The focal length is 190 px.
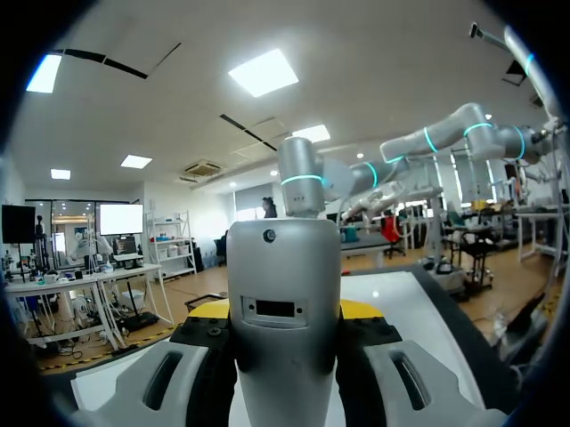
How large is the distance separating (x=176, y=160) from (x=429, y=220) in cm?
441.7

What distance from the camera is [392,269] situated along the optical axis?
2.295 feet

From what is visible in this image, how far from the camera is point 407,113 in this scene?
2.396m

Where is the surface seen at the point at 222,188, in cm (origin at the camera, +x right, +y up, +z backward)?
(-204.6, 96.9, -545.7)

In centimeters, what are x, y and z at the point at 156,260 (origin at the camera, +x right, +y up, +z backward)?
(-316.8, -96.4, -361.4)

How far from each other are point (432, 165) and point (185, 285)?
258.46 inches

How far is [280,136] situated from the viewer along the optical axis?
10.585 ft

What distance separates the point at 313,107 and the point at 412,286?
104.40 inches

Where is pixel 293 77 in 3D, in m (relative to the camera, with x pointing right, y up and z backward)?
(0.046, 1.575, -1.655)

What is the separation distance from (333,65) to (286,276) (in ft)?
7.563

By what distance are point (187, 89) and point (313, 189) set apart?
2.183 m

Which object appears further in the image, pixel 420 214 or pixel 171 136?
pixel 420 214

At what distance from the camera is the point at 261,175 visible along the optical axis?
196.06 inches

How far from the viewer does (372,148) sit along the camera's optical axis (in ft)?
12.630

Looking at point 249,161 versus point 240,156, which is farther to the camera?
point 249,161

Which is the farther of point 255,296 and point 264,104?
point 264,104

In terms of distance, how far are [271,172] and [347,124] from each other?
8.169ft

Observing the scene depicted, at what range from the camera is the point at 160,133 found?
2202 mm

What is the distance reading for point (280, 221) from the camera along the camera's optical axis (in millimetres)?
77

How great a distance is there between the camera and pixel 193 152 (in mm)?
3136

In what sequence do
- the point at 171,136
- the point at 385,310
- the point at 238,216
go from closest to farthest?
the point at 385,310, the point at 171,136, the point at 238,216

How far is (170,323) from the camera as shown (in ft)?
5.368

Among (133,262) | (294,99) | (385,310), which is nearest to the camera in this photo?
(385,310)
